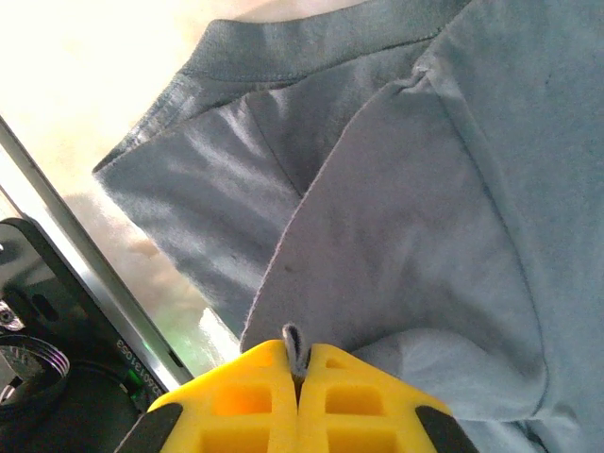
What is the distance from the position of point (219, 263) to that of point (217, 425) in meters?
0.136

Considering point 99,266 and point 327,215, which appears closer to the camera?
point 327,215

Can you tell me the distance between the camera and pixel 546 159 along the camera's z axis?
0.187 m

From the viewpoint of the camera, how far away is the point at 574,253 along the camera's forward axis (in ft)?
0.664

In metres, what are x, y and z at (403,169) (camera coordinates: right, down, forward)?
(0.051, -0.028, 0.174)

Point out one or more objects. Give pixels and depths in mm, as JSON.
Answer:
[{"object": "t-shirt", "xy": [415, 245], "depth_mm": 181}]

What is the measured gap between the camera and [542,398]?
217 mm

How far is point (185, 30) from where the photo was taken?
0.162 metres

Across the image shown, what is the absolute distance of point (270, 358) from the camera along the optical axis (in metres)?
0.082

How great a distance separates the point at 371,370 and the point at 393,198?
0.364 feet

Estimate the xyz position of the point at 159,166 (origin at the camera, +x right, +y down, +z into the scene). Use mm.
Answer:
(-63, -29, 173)

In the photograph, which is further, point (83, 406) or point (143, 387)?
point (143, 387)

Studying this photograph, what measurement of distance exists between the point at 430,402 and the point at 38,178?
0.185 m

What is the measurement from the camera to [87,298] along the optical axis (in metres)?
0.185

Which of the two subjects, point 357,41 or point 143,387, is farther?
point 143,387

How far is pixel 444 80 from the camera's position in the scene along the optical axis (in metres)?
0.168

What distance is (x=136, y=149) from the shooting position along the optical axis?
0.536ft

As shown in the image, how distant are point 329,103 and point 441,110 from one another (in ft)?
0.173
